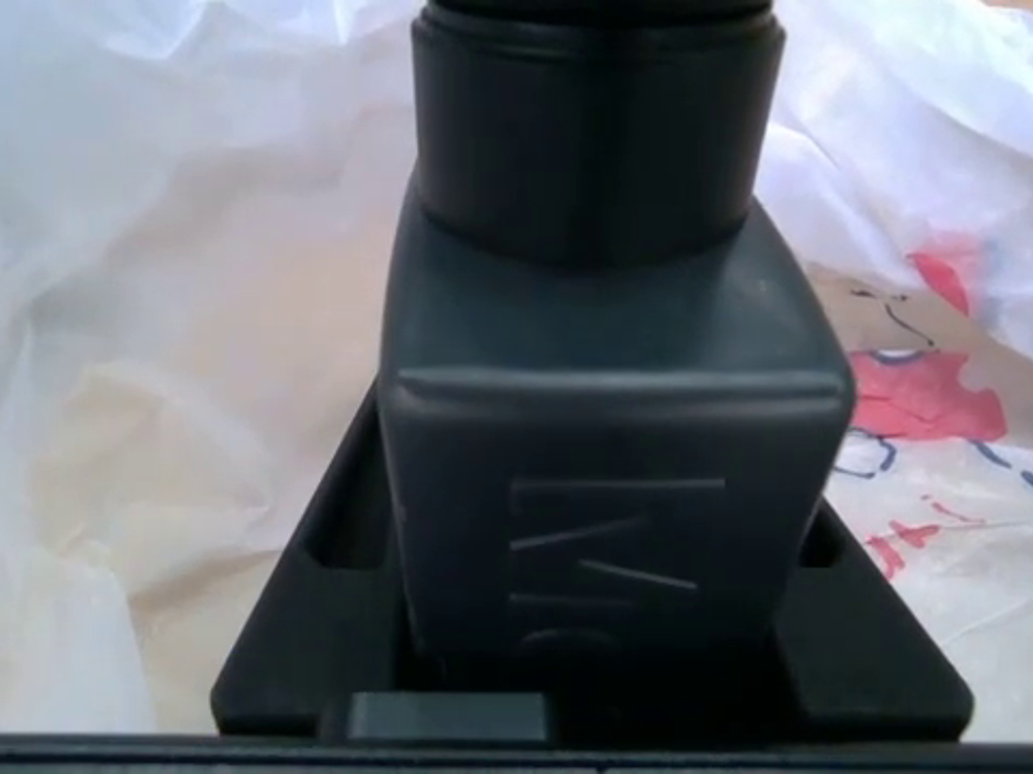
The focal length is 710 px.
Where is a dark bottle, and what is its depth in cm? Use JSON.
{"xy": [618, 388], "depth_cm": 5.4}
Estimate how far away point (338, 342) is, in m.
0.200
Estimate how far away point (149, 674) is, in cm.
13.8
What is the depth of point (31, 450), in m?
0.131
